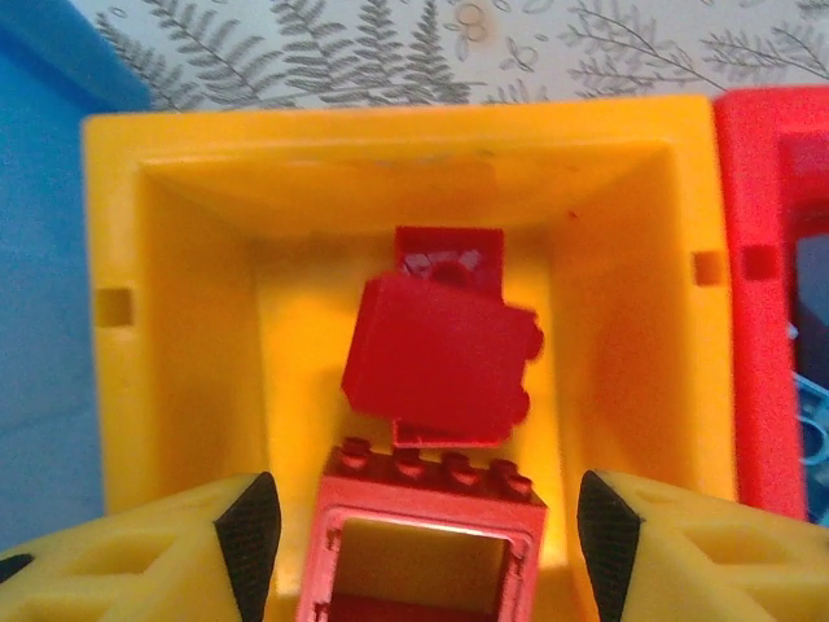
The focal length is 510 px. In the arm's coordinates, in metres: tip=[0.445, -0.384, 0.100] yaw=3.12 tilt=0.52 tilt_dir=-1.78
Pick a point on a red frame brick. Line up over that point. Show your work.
Red frame brick: at (421, 557)
Going straight down, the gripper lands at: (409, 442)
Offset right in the image ~ 0.006 m
Offset up in the image ~ -0.043 m
Image right, in the arm's axes = (cos(yaw), sin(yaw)) = (cos(3.12), sin(3.12)) = (-1.000, 0.022)
Image up, in the arm's axes = (-sin(yaw), cos(yaw)) = (-0.022, -1.000)
Move = offset right * image right + offset up * image up = 0.006 * (-1.000, 0.022) + (-0.043) * (-0.022, -1.000) = (-0.005, 0.043) m
Goal = tip + move = (0.445, -0.384) + (-0.005, 0.043) = (0.440, -0.341) m
Length of the move = sqrt((-0.005)**2 + 0.043**2) = 0.043 m
Lined up before the move (within 0.02 m)? 0.043 >= 0.02, so no
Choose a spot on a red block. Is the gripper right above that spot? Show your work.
Red block: at (441, 357)
Going straight down, the gripper lands at: (409, 442)
Offset right in the image ~ 0.005 m
Offset up in the image ~ 0.025 m
Image right, in the arm's axes = (cos(yaw), sin(yaw)) = (cos(3.12), sin(3.12)) = (-1.000, 0.022)
Image up, in the arm's axes = (-sin(yaw), cos(yaw)) = (-0.022, -1.000)
Move = offset right * image right + offset up * image up = 0.005 * (-1.000, 0.022) + 0.025 * (-0.022, -1.000) = (-0.006, -0.025) m
Goal = tip + move = (0.445, -0.384) + (-0.006, -0.025) = (0.439, -0.409) m
Length of the move = sqrt((-0.006)**2 + (-0.025)**2) = 0.026 m
Lined up (within 0.02 m)? 0.026 >= 0.02, so no
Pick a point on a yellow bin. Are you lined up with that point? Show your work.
Yellow bin: at (130, 389)
Going straight down, the gripper lands at: (409, 442)
Offset right in the image ~ -0.052 m
Offset up in the image ~ 0.021 m
Image right, in the arm's axes = (cos(yaw), sin(yaw)) = (cos(3.12), sin(3.12)) = (-1.000, 0.022)
Image up, in the arm's axes = (-sin(yaw), cos(yaw)) = (-0.022, -1.000)
Move = offset right * image right + offset up * image up = -0.052 * (-1.000, 0.022) + 0.021 * (-0.022, -1.000) = (0.052, -0.022) m
Goal = tip + move = (0.445, -0.384) + (0.052, -0.022) = (0.497, -0.406) m
Length of the move = sqrt(0.052**2 + (-0.022)**2) = 0.056 m
Lined up (within 0.02 m)? 0.056 >= 0.02, so no
